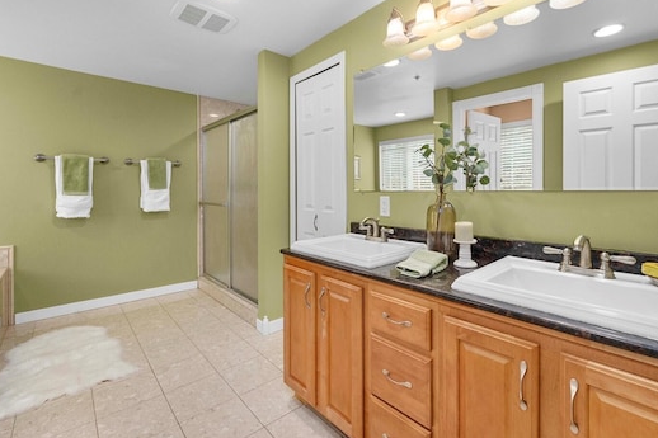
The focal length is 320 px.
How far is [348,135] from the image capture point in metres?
2.14

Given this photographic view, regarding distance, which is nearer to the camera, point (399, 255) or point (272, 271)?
point (399, 255)

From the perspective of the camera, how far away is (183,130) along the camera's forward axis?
374cm

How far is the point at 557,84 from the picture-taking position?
49.2 inches

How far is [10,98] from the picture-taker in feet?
9.32

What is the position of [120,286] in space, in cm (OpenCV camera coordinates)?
(-217, 70, 344)

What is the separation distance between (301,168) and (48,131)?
94.5 inches

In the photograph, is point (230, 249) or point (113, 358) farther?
point (230, 249)

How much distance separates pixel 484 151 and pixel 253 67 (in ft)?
7.60

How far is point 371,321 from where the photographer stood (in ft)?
4.14

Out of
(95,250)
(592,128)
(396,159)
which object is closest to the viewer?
(592,128)

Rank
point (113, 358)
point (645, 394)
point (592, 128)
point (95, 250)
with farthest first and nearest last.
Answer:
point (95, 250) → point (113, 358) → point (592, 128) → point (645, 394)

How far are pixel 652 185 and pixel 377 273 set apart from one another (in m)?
1.01

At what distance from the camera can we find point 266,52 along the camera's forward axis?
2.55m

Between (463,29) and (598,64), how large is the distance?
2.05ft

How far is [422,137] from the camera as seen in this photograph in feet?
5.56

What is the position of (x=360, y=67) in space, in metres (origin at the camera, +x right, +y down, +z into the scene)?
(0.21, -0.98, 2.05)

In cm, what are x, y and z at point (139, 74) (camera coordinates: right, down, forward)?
(-184, -142, 317)

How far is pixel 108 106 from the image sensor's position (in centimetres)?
328

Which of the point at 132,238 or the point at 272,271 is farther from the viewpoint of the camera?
the point at 132,238

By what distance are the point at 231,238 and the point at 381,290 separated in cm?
252

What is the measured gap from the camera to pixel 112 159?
3328mm

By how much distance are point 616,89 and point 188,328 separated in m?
3.15
